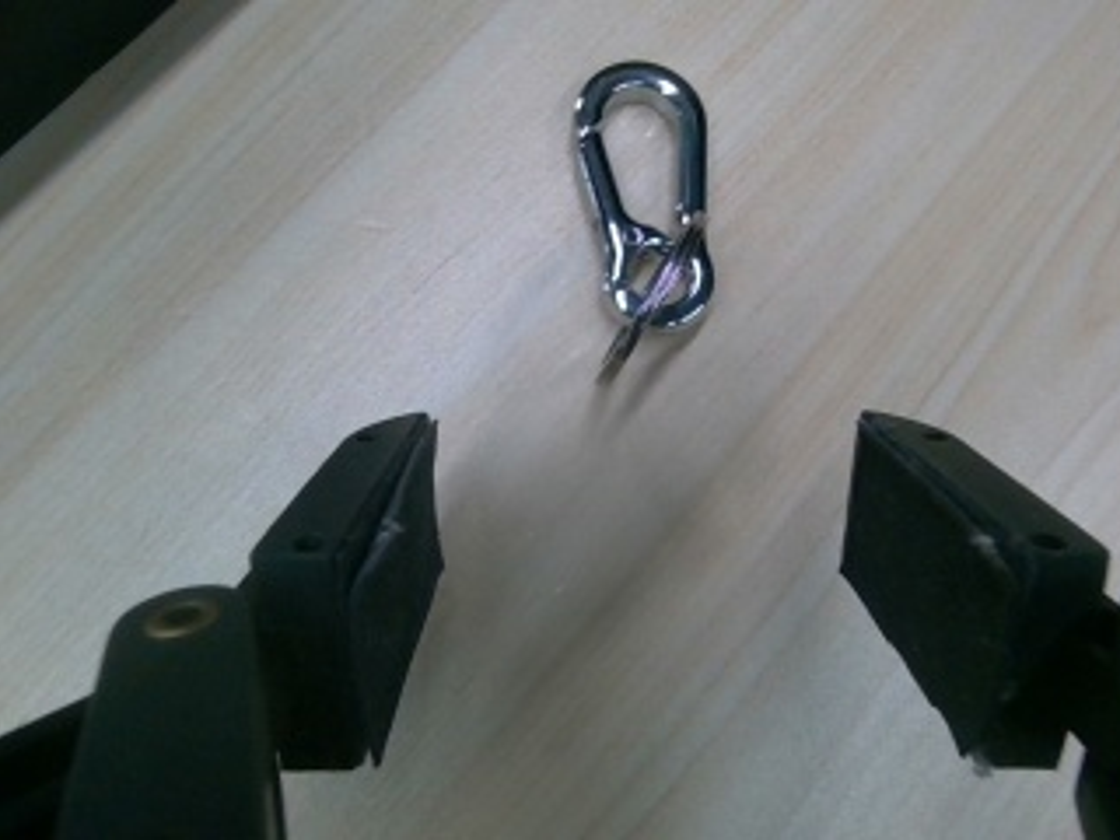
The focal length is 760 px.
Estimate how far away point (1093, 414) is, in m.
0.138
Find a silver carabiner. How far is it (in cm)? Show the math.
Pixel: (638, 82)
Opposite edges: (633, 66), (665, 326)
Apparent size = sqrt((665 - 633)^2 + (326 - 66)^2) = 262 px
True size: about 4.7 cm
Depth = focal length * true size / apparent size = 760 * 4.7 / 262 = 13.6 cm
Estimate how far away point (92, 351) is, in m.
0.123
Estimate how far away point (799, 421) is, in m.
0.133
